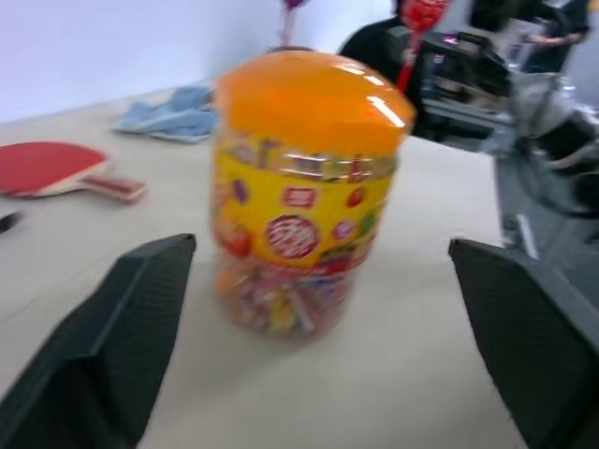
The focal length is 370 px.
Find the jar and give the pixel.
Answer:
[305, 178]

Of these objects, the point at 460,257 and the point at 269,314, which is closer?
the point at 460,257

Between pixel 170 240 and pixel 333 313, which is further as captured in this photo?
pixel 333 313

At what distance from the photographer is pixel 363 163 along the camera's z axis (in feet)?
0.685

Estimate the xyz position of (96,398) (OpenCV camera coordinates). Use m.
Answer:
(-0.033, 0.029, 0.061)

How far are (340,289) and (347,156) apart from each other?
0.100 metres

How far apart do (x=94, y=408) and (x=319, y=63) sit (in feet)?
0.705

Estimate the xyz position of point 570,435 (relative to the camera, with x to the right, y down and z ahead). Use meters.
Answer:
(0.045, 0.035, 0.061)

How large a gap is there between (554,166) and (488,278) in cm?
37.8

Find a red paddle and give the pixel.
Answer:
[52,168]

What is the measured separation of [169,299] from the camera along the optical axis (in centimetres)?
8.3

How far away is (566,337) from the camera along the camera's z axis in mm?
59

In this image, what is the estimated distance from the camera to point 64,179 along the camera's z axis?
410 mm

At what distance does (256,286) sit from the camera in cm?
26.2

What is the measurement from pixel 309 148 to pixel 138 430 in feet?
0.532

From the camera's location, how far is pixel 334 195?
0.709ft

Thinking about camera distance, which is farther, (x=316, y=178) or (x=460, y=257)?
(x=316, y=178)

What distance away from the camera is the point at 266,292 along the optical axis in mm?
262

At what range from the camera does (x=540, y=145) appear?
372 millimetres
